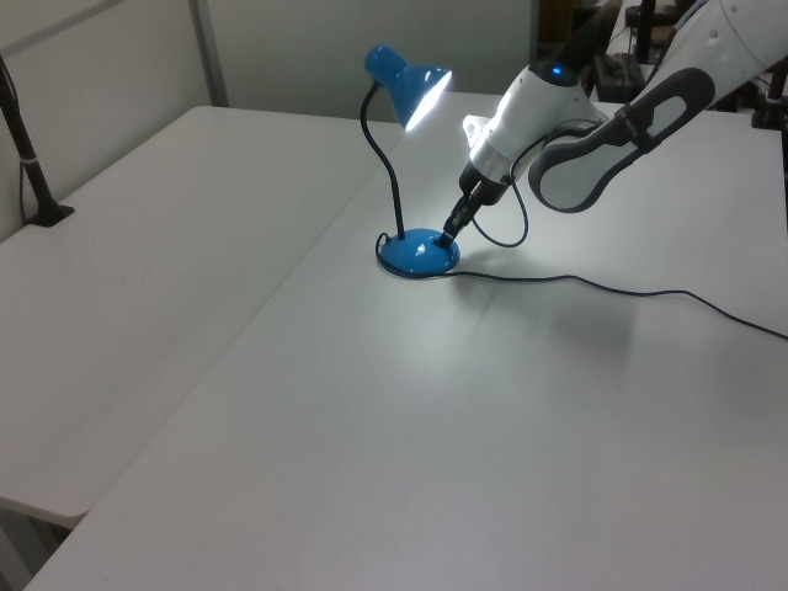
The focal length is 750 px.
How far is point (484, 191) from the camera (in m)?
1.150
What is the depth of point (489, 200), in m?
1.164
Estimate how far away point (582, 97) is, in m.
1.040
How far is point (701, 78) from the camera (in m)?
0.895
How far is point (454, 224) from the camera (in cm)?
118.0
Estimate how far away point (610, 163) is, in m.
0.968
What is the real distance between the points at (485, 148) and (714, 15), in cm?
34.6
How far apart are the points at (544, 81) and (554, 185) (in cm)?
14.3
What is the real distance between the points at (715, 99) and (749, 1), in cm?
11.3
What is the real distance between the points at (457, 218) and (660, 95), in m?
0.371
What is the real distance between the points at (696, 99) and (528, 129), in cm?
23.0
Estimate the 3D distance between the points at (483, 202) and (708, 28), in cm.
40.0
